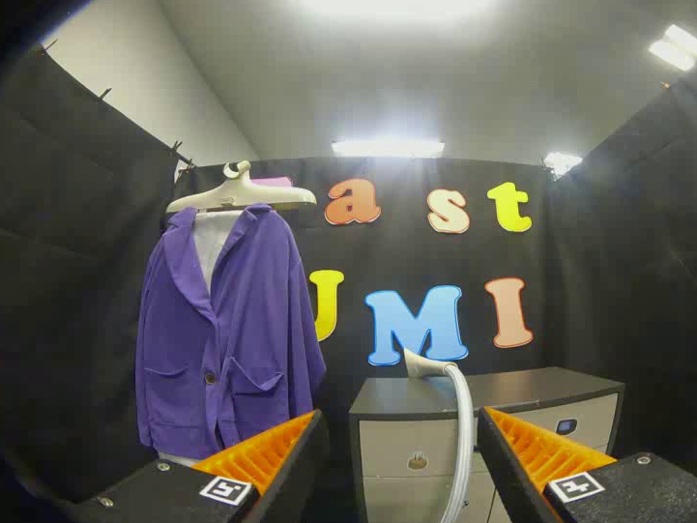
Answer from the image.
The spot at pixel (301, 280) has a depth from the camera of 61.8 cm.
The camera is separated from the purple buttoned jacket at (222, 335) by 52.9 cm.
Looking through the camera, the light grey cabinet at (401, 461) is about 43.3 cm away.
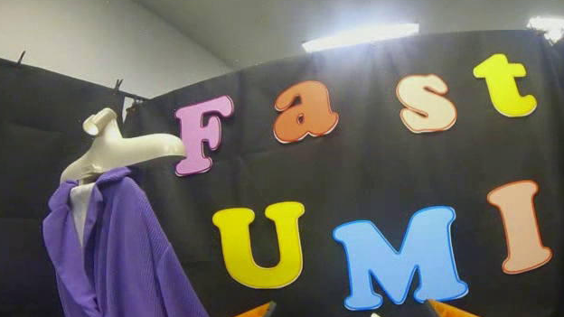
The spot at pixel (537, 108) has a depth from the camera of 63.0 cm.
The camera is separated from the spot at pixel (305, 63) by 108.1 cm.
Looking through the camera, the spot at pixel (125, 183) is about 40.4 cm away.
